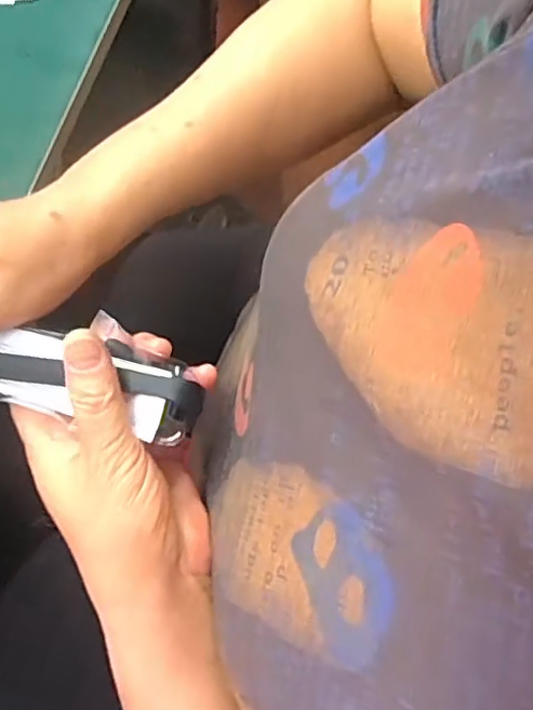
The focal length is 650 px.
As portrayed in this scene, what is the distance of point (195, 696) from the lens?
286 millimetres

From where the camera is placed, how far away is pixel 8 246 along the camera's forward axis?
0.283 metres

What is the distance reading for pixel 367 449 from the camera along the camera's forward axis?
234mm

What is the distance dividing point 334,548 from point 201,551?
97mm

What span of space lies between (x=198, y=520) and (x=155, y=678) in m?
0.068

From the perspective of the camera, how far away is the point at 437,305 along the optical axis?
0.211m

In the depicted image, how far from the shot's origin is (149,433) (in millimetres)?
290

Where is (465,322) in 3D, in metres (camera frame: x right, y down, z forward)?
(0.058, -0.011, 0.201)

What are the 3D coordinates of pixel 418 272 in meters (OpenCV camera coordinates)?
(0.049, -0.028, 0.220)

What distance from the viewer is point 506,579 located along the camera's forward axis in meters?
0.178

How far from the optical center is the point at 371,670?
0.213m

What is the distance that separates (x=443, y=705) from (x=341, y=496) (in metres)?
0.068

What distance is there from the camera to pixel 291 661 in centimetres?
24.1

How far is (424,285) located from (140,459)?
14.2cm

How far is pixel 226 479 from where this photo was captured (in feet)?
1.033

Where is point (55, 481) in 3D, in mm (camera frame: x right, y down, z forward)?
(-98, 57, 295)

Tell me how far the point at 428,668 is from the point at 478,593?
1.15 inches

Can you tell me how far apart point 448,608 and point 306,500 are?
0.225 feet
